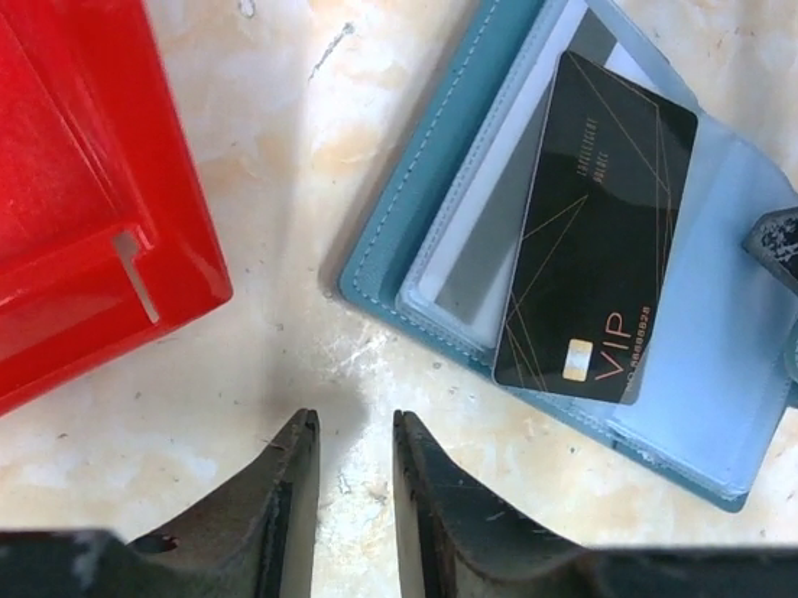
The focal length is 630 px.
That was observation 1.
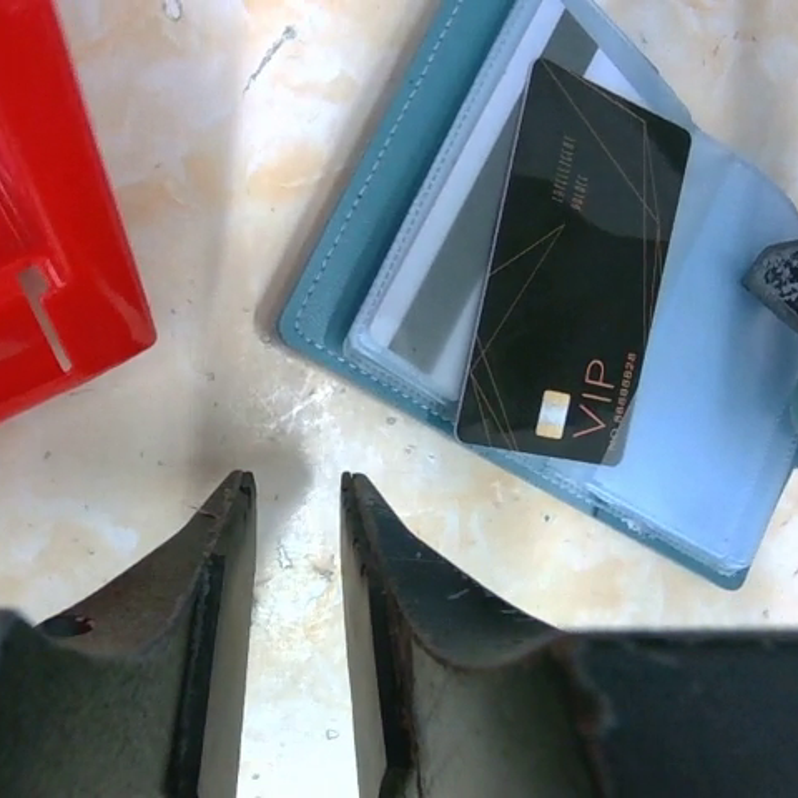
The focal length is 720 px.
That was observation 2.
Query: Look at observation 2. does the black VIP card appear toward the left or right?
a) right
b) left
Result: a
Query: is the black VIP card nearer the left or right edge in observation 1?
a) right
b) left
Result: a
